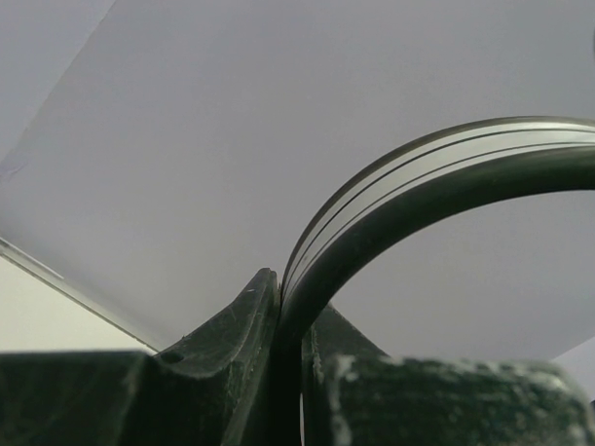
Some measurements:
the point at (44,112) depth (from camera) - 70.9 centimeters
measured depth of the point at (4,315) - 74.9 centimeters
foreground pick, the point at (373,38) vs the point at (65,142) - the point at (373,38)
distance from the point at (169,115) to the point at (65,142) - 19.9 centimeters
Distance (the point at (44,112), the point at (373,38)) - 54.9 centimeters
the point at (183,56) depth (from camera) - 64.9 centimeters
